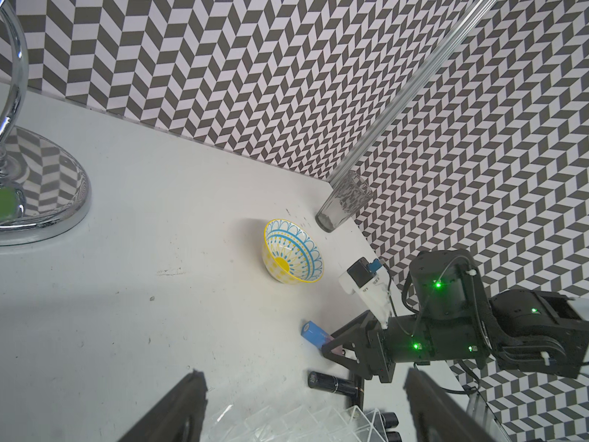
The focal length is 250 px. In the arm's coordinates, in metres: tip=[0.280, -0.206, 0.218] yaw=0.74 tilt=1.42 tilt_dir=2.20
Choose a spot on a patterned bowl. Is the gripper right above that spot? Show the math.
Patterned bowl: pixel (292, 258)
Spot straight below the gripper: below the picture
Error right in the picture ≈ 0.122 m
Error up in the picture ≈ 0.296 m
Picture right, in the arm's axes = (cos(yaw), sin(yaw)) = (cos(0.74), sin(0.74)) = (0.738, 0.674)
Picture up, in the arm's axes = (-sin(yaw), cos(yaw)) = (-0.674, 0.738)
Move = error right × picture right + error up × picture up = 0.122 × (0.738, 0.674) + 0.296 × (-0.674, 0.738) = (-0.109, 0.301) m
Target = tip + move = (0.280, -0.206) + (-0.109, 0.301) = (0.171, 0.095) m
Length of the move = √((-0.109)² + 0.301²) = 0.320 m
Lined up (within 0.02 m)? 0.320 ≥ 0.02, so no
